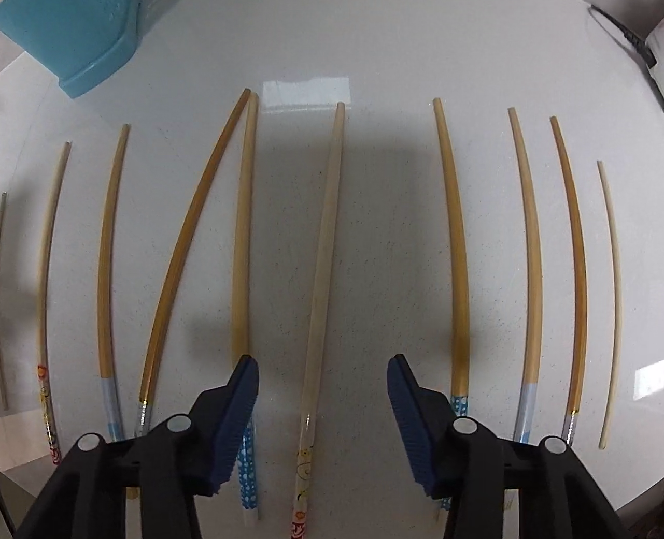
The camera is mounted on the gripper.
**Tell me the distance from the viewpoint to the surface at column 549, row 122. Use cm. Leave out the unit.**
16.4

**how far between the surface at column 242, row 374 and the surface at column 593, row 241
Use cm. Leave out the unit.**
20.8

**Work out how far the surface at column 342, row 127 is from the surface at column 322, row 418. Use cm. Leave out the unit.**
15.1

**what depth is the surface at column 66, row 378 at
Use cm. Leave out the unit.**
14.4

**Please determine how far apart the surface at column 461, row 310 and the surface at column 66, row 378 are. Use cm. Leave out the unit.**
24.1

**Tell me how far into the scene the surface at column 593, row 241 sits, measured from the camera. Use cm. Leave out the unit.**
15.0

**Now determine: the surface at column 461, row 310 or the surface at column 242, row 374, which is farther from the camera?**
surface at column 461, row 310

